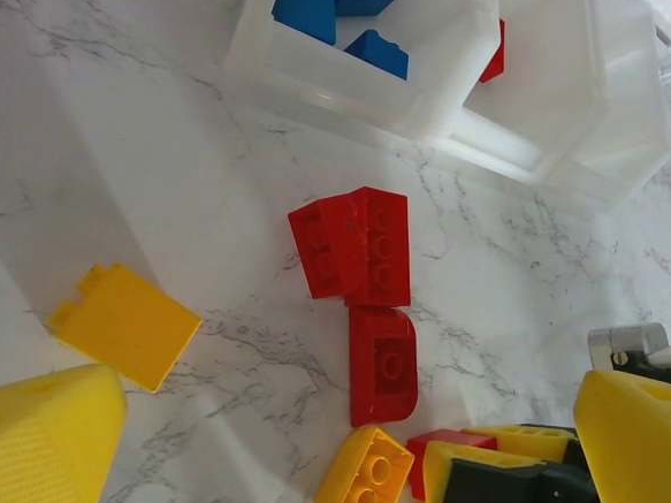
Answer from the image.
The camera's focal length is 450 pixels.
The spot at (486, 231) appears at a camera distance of 0.335 m.
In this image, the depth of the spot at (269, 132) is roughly 0.242 m.
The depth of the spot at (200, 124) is 0.221 m.
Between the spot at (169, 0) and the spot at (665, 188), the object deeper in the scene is the spot at (665, 188).
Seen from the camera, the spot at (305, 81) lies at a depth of 0.219 m.
